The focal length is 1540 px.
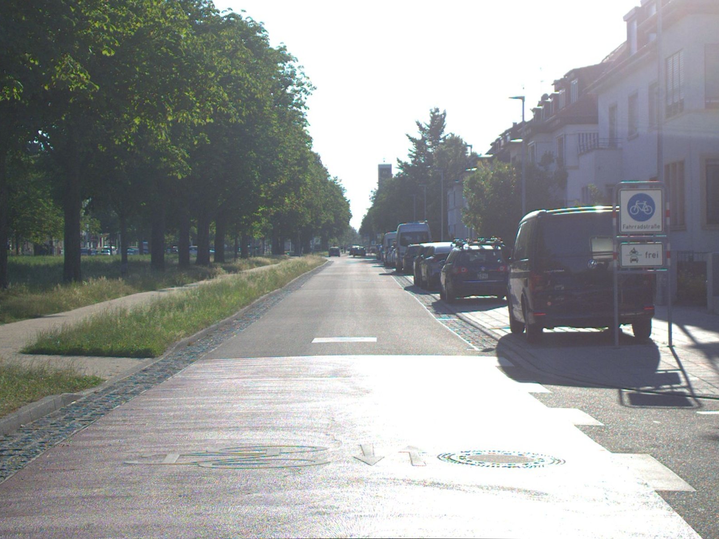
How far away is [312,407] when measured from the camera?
13.4m

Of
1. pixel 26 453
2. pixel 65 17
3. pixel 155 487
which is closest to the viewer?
pixel 155 487

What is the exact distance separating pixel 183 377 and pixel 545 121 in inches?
2346

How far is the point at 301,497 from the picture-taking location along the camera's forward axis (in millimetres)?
8590

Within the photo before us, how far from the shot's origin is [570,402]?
14416mm

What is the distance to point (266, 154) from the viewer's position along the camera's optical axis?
225 ft

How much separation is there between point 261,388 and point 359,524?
777 centimetres

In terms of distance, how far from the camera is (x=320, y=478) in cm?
928

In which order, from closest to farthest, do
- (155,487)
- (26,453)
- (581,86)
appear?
(155,487)
(26,453)
(581,86)

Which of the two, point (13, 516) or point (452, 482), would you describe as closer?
point (13, 516)

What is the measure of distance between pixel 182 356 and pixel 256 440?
33.5ft

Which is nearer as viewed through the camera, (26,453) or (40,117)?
(26,453)

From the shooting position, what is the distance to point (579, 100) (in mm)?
71218

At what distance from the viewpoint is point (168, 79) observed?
33228 millimetres

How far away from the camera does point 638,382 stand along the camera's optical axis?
54.8ft

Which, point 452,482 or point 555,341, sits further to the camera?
point 555,341

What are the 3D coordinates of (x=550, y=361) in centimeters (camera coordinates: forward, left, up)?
(1950, -242, -116)

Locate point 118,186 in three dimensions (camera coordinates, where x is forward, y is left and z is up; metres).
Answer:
(49.26, 7.69, 2.63)

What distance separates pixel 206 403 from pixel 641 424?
13.0ft

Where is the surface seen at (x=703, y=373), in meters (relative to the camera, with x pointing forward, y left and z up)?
(17.07, -3.81, -1.15)

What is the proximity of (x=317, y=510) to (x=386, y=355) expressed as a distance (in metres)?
11.9

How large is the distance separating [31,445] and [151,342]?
10.7 metres

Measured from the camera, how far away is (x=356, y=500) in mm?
8484
